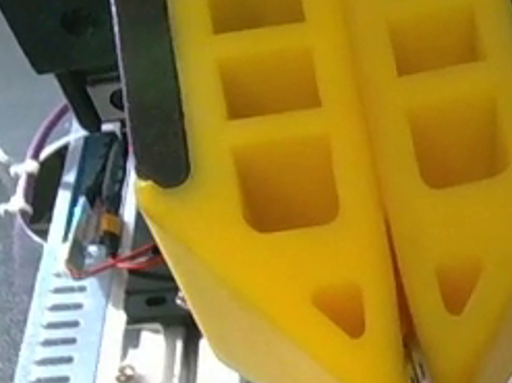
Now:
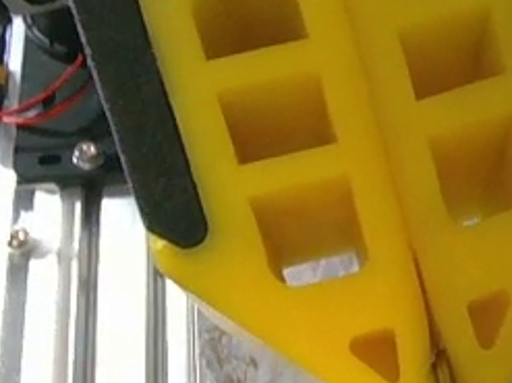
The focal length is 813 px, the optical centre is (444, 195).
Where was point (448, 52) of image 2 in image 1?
moved
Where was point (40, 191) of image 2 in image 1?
[146, 331]
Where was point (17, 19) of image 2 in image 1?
[133, 177]
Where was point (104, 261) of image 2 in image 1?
out of view
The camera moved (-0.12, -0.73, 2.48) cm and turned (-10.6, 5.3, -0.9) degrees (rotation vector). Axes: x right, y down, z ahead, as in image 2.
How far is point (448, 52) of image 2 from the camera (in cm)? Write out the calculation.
Same point in image 1: it moved, so can't triangulate
Depth ≈ 8.8 cm
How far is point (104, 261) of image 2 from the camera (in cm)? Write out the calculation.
Same point in image 1: out of view, so can't triangulate
Depth ≈ 37.2 cm
